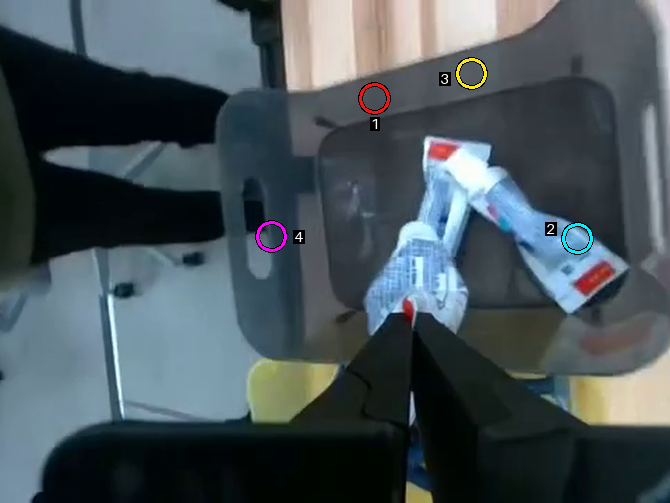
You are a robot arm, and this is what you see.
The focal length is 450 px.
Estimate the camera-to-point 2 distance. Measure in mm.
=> roughly 215 mm
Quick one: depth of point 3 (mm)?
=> roughly 241 mm
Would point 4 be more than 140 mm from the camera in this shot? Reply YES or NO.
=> YES
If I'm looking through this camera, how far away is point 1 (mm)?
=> roughly 264 mm
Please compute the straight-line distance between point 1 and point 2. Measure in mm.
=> roughly 136 mm
